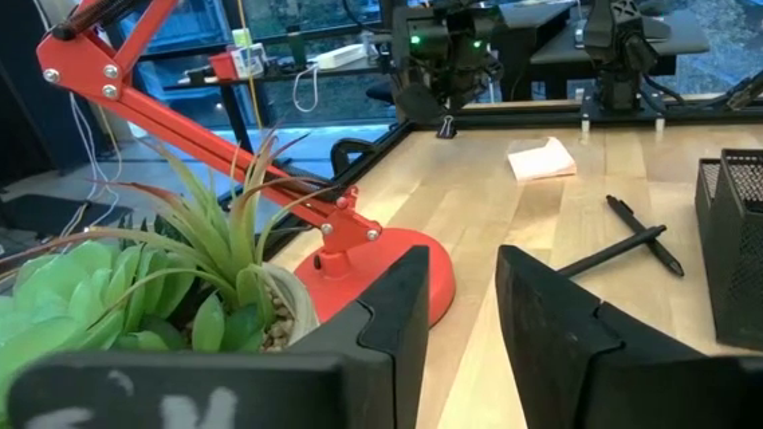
What's the horizontal offset of the black pen located at (621, 208) from the tool tip in this view?
201 millimetres right
is the red desk lamp more right than the gripper fingers
no
if the hand moves 100 millimetres straight ahead, does it still fall short of the black pen located at (621, 208)
yes
